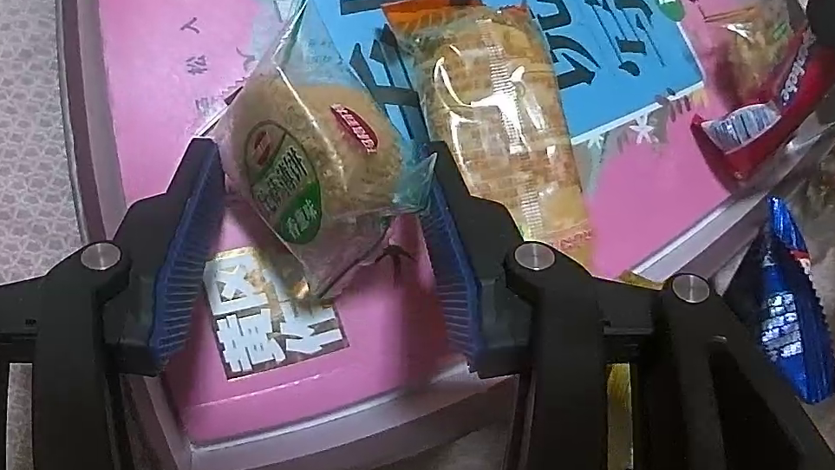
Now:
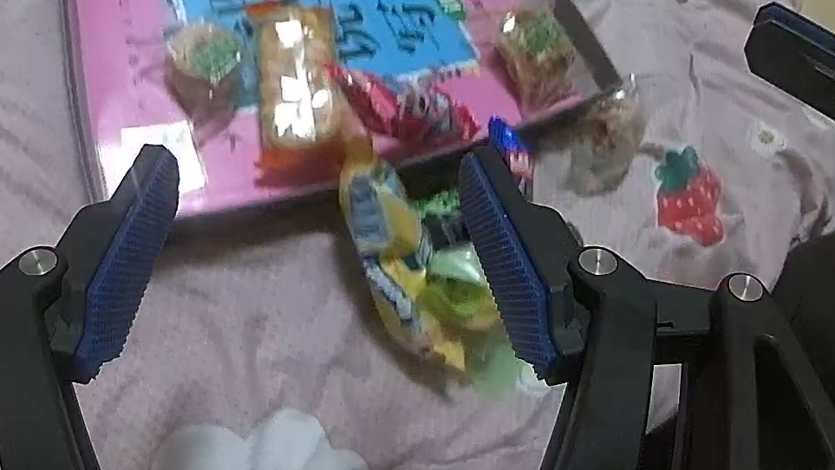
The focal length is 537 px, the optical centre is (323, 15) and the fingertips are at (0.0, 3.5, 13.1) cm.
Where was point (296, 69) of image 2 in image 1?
[505, 115]
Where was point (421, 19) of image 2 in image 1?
[638, 18]
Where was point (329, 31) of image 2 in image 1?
[533, 42]
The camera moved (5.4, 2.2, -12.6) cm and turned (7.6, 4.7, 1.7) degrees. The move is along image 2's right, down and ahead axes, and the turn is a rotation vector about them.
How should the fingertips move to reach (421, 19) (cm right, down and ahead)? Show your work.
Same point in image 1: (638, 18)
Lens distortion: too large to triangulate
Depth ≈ 33.0 cm
Right of the camera = (x - centre x) · depth / focal length = (421 - 323) · 33.0 / 537 = 6.0 cm
Down from the camera = (y - centre y) · depth / focal length = (19 - 15) · 33.0 / 537 = 0.2 cm
Offset = (right, down, depth) - fingertips = (6.0, 0.2, 33.0) - (0.0, 3.5, 13.1) = (6.0, -3.3, 19.9) cm
Between the fingers? no
